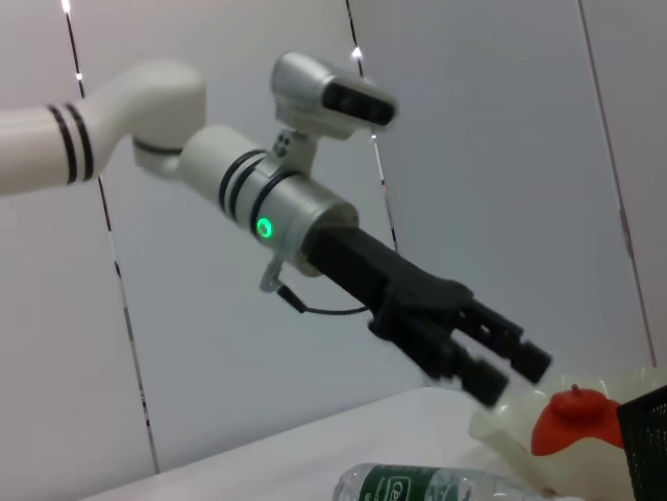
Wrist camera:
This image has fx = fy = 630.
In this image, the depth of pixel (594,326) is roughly 0.680 metres.
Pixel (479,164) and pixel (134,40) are 0.486 metres apart.
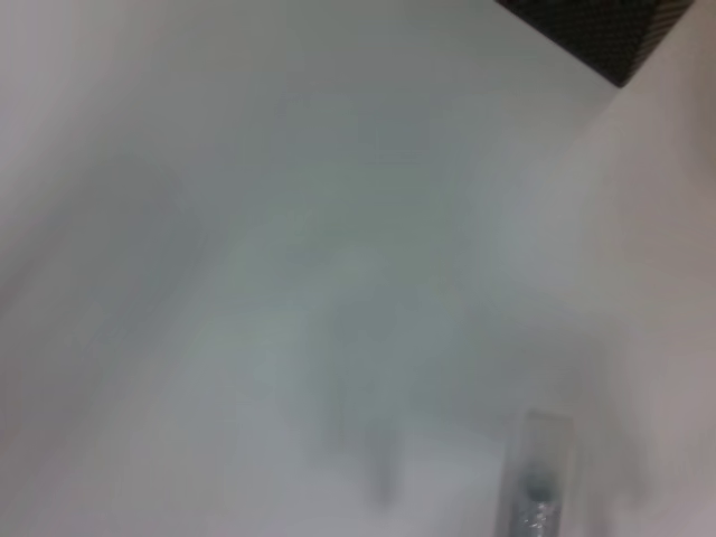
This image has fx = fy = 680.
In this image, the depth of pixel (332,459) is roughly 0.226 metres.
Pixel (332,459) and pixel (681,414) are 0.109 metres apart.
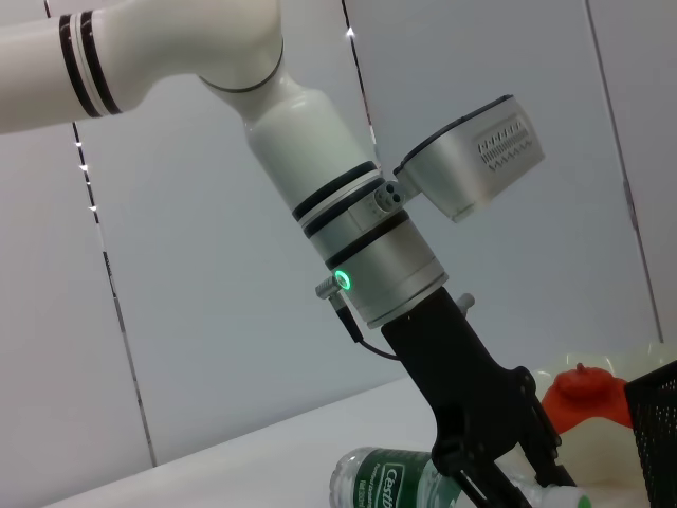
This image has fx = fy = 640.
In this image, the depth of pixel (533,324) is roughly 0.756 metres.
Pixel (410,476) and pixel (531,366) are 0.395 metres apart.
